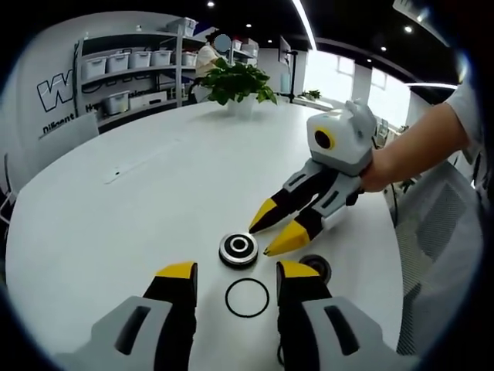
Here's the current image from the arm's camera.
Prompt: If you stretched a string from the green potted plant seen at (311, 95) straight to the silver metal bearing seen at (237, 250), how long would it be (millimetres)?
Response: ~4552 mm

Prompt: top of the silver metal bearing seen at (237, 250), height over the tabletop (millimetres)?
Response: Its top is 21 mm up.

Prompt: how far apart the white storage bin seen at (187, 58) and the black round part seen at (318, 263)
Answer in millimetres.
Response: Estimated: 2878 mm.

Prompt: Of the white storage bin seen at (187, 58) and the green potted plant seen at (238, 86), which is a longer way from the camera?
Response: It's the white storage bin.

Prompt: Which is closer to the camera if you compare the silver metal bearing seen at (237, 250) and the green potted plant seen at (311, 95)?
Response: The silver metal bearing, by the look of it.

